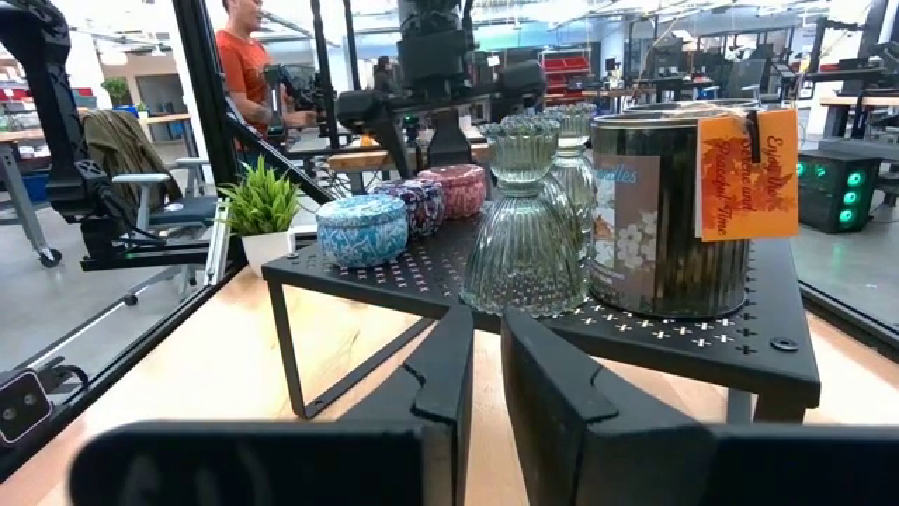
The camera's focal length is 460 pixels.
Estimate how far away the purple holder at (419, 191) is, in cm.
36.8
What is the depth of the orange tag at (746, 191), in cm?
18.2
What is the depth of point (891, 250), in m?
2.862
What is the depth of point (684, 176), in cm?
18.8
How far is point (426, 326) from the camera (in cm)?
50.3
